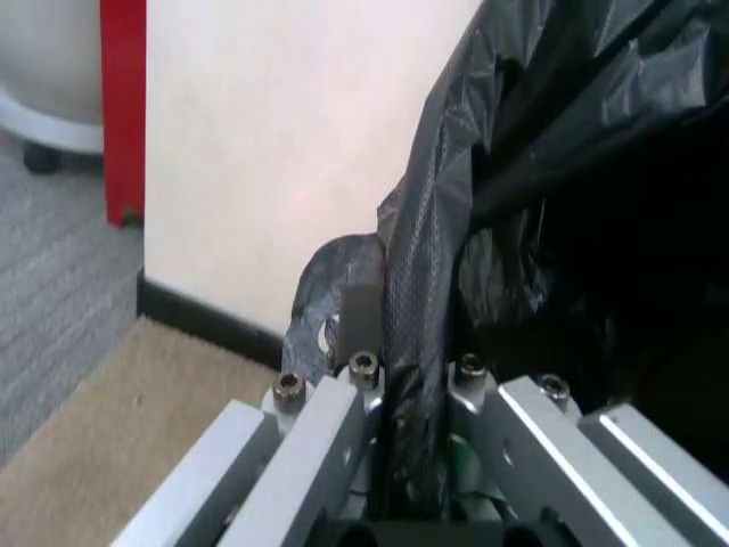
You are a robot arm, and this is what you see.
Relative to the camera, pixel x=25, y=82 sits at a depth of 69.8 cm.
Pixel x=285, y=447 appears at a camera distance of 7.1 cm.
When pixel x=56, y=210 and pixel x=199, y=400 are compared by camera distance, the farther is pixel x=56, y=210.
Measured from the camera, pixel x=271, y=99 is 46.3 cm away.
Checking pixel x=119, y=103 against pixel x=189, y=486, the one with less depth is pixel x=189, y=486.
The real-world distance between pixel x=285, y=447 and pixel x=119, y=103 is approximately 76.8 cm.
